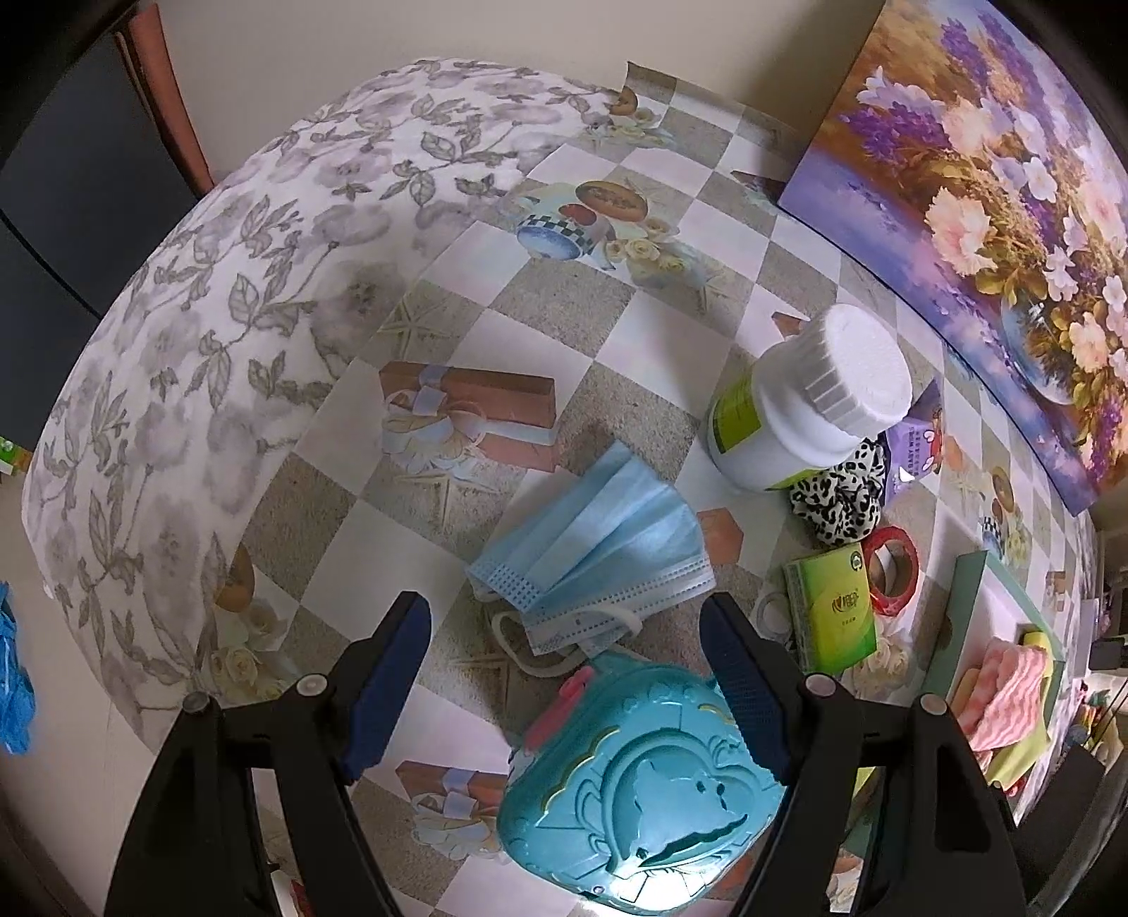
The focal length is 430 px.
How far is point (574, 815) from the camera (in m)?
0.094
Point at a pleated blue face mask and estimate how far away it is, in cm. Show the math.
Pixel: (617, 549)
Opposite edges: (542, 511), (639, 629)
Apparent size = sqrt((639 - 542)**2 + (629 - 511)**2) = 153 px
True size ~ 6.4 cm
Distance = focal length * true size / apparent size = 430 * 6.4 / 153 = 18.0 cm
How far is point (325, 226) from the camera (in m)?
0.234
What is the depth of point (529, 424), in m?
0.211
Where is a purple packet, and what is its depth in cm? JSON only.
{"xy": [914, 441], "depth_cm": 20.0}
